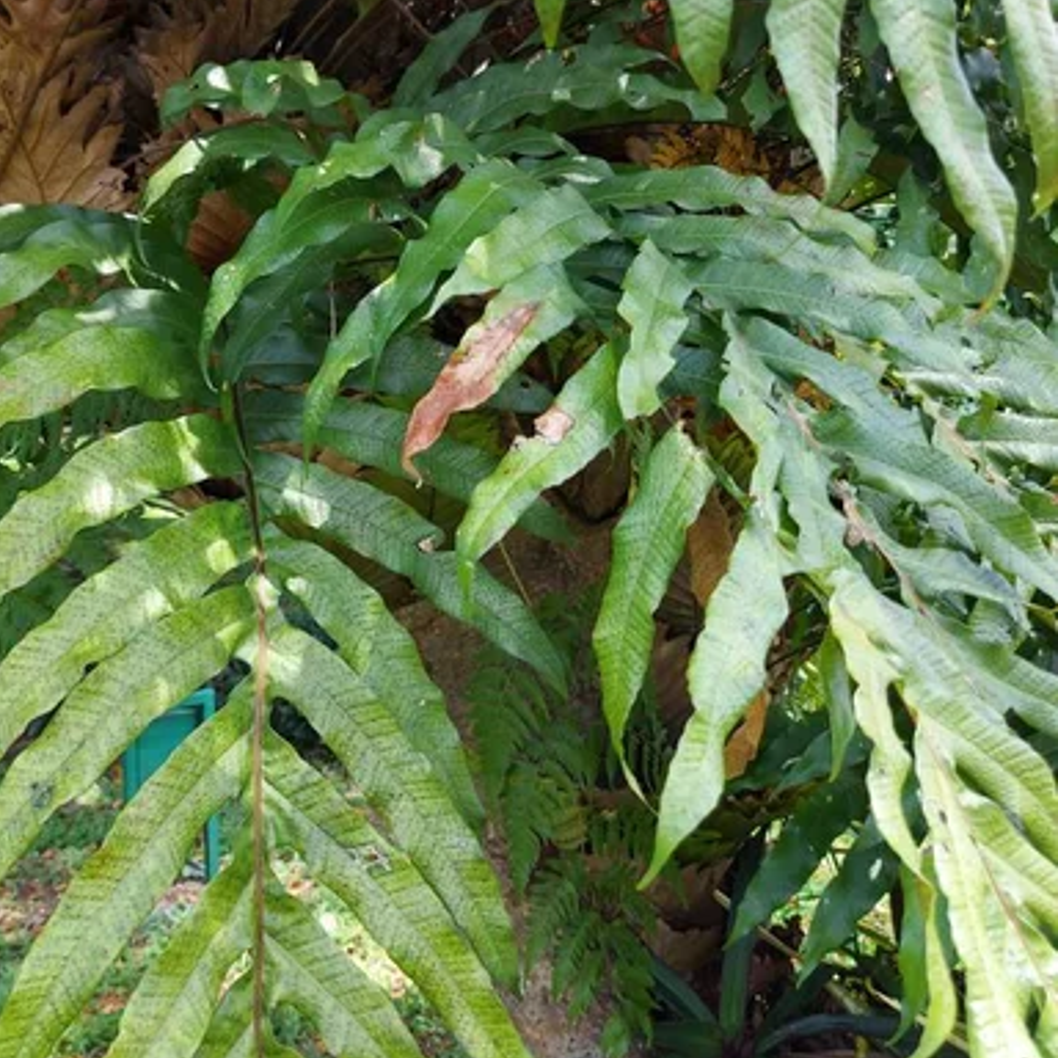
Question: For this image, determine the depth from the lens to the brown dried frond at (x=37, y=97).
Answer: 6.3 feet.

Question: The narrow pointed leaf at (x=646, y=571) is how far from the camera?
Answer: 4.5 feet.

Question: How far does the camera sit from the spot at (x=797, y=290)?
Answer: 5.1 feet.

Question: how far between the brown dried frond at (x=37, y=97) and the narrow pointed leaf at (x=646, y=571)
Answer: 2.6 feet.

